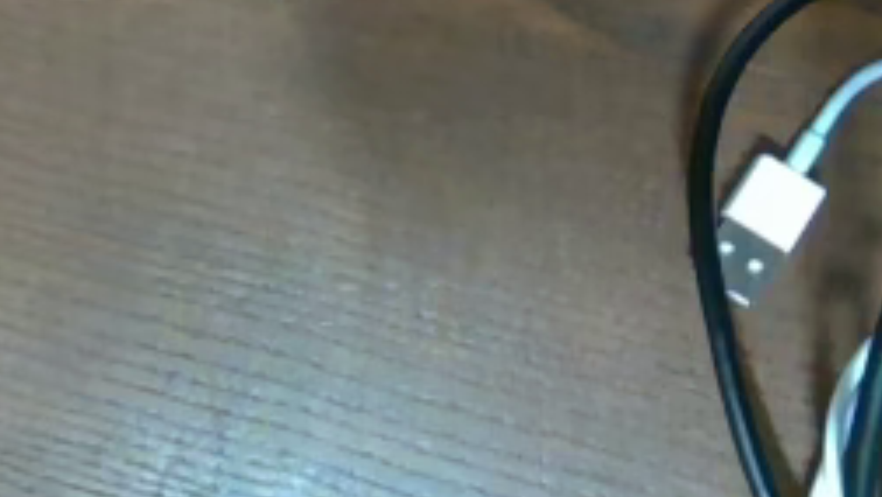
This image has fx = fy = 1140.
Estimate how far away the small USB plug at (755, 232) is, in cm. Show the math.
Real size ≈ 2.5 cm
Edges: (726, 282), (794, 168)
Size in pixels = sqrt((794 - 726)^2 + (282 - 168)^2) = 133 px
Distance from the camera = focal length * real size / size in pixels = 1140 * 2.5 / 133 = 21.4 cm
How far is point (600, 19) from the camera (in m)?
0.220
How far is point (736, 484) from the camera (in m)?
0.214
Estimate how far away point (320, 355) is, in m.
0.228
